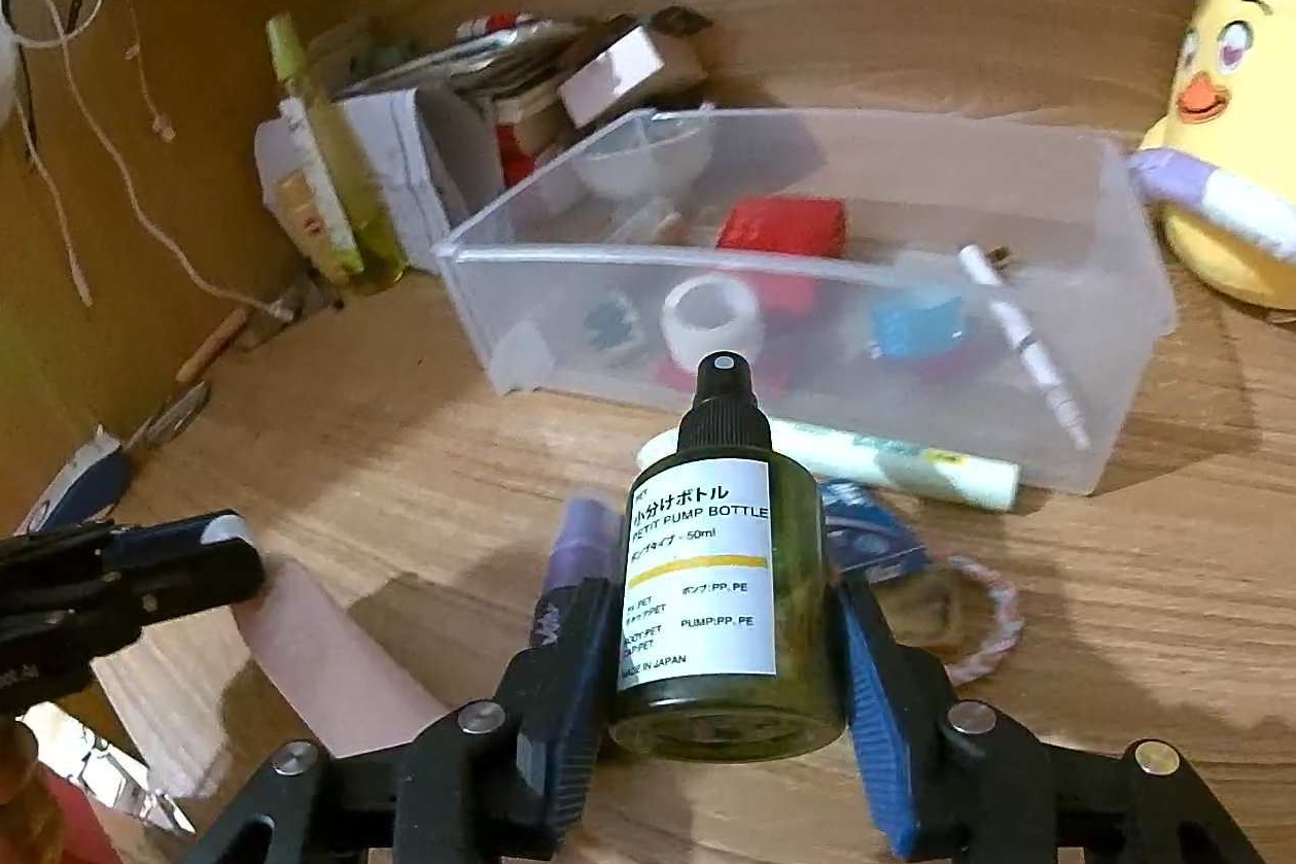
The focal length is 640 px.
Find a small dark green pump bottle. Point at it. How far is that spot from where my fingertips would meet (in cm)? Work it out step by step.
Where the fingertips would meet: pixel (725, 616), depth ≈ 12.9 cm
Small dark green pump bottle: pixel (728, 669), depth ≈ 8.9 cm
Ahead = object depth − fingertip depth = 8.9 − 12.9 = -4.0 cm
Right of the fingertips ≈ 0.0 cm
Down from the fingertips ≈ -0.3 cm
Straight-line distance = √(ahead² + right² + down²) = √((-4.0)² + 0.0² + (-0.3)²) = 4.0 cm
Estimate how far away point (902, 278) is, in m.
0.16
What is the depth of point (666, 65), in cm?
33.7
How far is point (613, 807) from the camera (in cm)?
14.3
